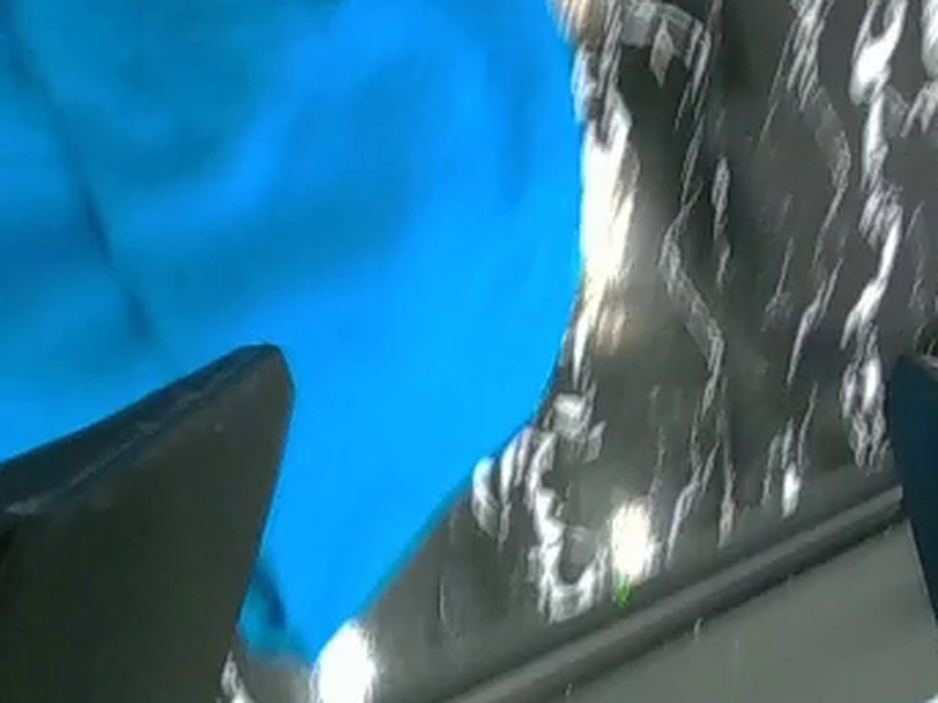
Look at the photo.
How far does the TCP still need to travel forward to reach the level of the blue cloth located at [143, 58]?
~11.6 cm
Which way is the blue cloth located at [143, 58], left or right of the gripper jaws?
left
